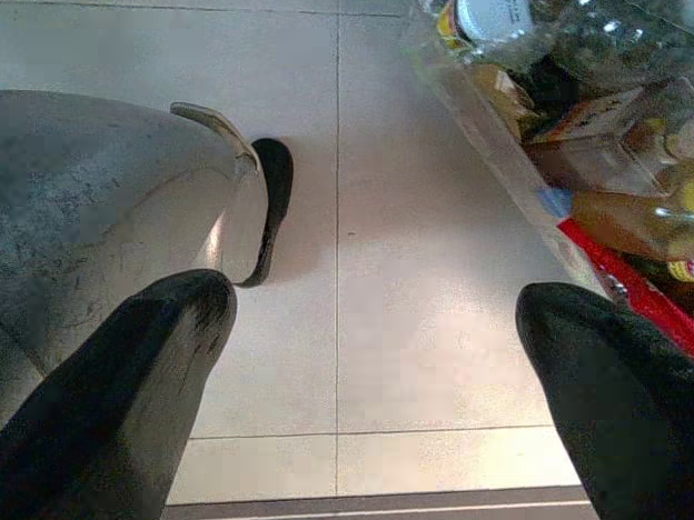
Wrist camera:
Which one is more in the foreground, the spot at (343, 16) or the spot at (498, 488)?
The spot at (343, 16).
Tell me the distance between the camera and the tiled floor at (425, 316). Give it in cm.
About 68.0 cm.
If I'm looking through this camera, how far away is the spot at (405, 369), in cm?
About 70.1 cm.
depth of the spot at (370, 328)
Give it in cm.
About 68.7 cm.
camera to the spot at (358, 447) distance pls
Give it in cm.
About 73.3 cm.
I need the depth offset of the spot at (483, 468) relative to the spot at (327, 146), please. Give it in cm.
About 11.7 cm.
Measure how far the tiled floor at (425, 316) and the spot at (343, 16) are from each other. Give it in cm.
About 43.6 cm.
